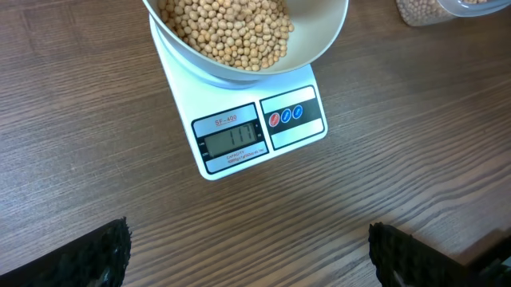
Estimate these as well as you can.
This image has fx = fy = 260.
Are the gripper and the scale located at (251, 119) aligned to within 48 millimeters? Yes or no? Yes
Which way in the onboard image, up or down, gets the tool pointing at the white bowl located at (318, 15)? Up
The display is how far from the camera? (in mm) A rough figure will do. 261 millimeters
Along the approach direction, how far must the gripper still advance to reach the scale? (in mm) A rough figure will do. 177 millimeters
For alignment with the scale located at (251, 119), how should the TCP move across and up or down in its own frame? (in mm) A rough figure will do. 5 millimeters left, 22 millimeters down
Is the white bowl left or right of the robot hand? Right
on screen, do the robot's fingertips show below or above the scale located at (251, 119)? Below
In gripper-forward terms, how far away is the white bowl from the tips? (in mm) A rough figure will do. 191 millimeters
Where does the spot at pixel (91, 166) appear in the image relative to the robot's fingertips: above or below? Above
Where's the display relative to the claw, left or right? Left
